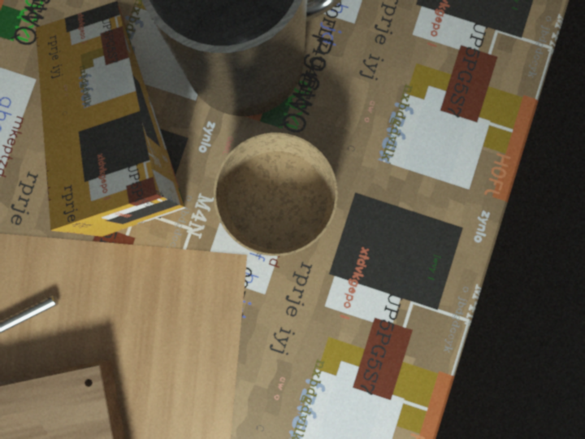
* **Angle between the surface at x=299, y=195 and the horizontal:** 0 degrees
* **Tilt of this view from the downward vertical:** 4 degrees
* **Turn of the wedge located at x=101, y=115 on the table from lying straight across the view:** 71 degrees
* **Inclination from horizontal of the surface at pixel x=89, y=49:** 28 degrees
